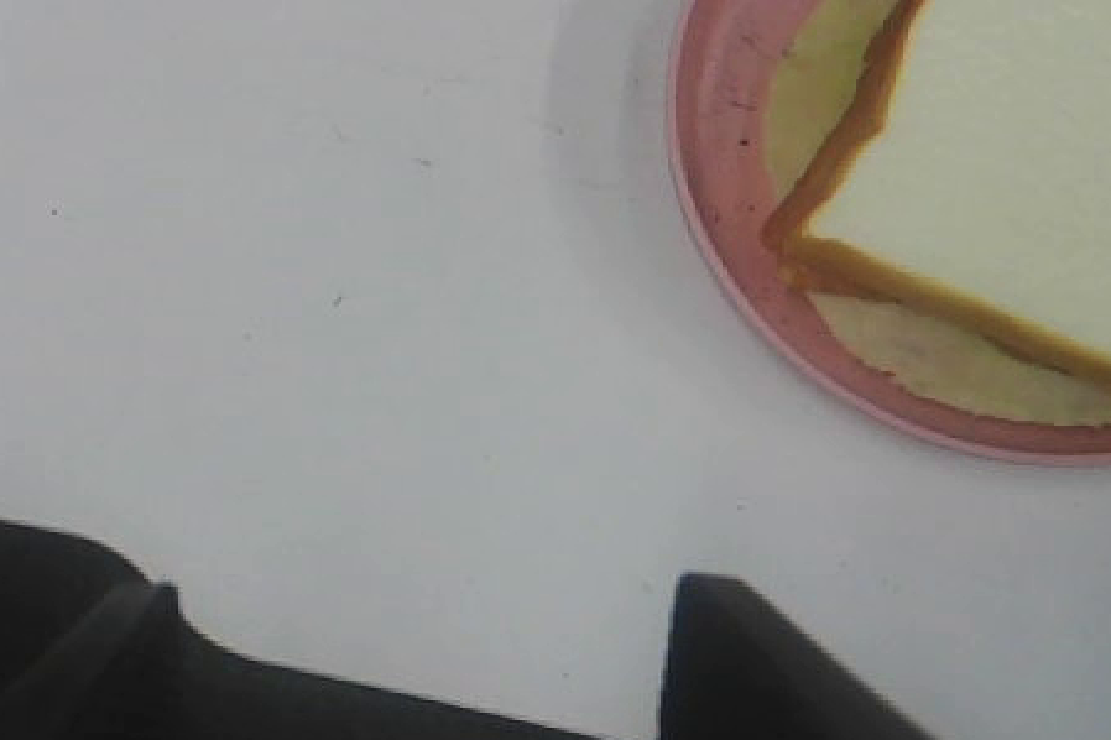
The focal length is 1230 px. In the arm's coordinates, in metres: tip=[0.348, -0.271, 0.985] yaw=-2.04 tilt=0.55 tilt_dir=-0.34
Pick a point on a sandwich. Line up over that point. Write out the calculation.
Sandwich: pixel (1028, 137)
Where the gripper would land: (467, 610)
Gap right in the picture ≈ 0.152 m
Gap up in the picture ≈ 0.129 m
Picture right, in the arm's axes = (cos(yaw), sin(yaw)) = (cos(-2.04), sin(-2.04)) = (-0.452, -0.892)
Picture up, in the arm's axes = (-sin(yaw), cos(yaw)) = (0.892, -0.452)
Move = gap right · picture right + gap up · picture up = 0.152 · (-0.452, -0.892) + 0.129 · (0.892, -0.452) = (0.046, -0.194) m
Goal = tip + move = (0.348, -0.271) + (0.046, -0.194) = (0.394, -0.465) m
Length of the move = √(0.046² + (-0.194)²) = 0.199 m
Lined up before moving (within 0.02 m)? 0.199 ≥ 0.02, so no
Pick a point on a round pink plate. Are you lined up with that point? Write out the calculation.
Round pink plate: pixel (718, 102)
Where the gripper would land: (467, 610)
Gap right in the picture ≈ 0.081 m
Gap up in the picture ≈ 0.160 m
Picture right, in the arm's axes = (cos(yaw), sin(yaw)) = (cos(-2.04), sin(-2.04)) = (-0.452, -0.892)
Picture up, in the arm's axes = (-sin(yaw), cos(yaw)) = (0.892, -0.452)
Move = gap right · picture right + gap up · picture up = 0.081 · (-0.452, -0.892) + 0.160 · (0.892, -0.452) = (0.106, -0.145) m
Goal = tip + move = (0.348, -0.271) + (0.106, -0.145) = (0.454, -0.416) m
Length of the move = √(0.106² + (-0.145)²) = 0.180 m
Lined up (within 0.02 m)? 0.180 ≥ 0.02, so no
